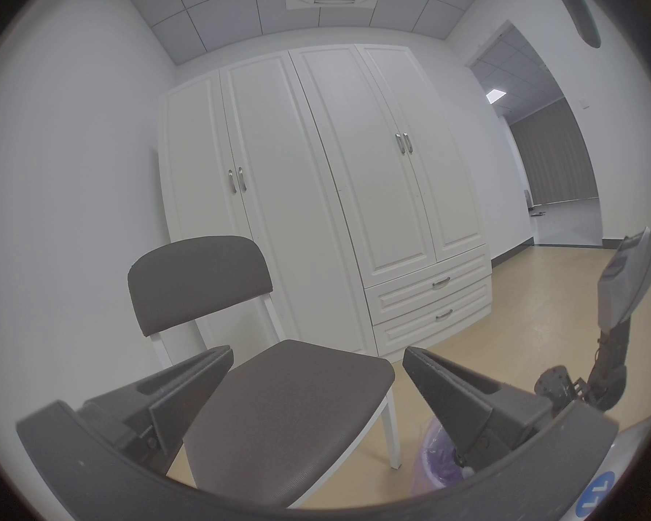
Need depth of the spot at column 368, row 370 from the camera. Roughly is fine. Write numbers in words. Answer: Thirty-three centimetres
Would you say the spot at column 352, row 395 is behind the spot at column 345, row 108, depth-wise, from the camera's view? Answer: No
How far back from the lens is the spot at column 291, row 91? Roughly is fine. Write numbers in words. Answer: Seventy-one centimetres
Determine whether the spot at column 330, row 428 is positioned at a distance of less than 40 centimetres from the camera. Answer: Yes
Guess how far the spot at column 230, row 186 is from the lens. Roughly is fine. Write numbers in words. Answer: Seventy-two centimetres
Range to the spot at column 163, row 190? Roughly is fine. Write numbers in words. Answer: Sixty-eight centimetres
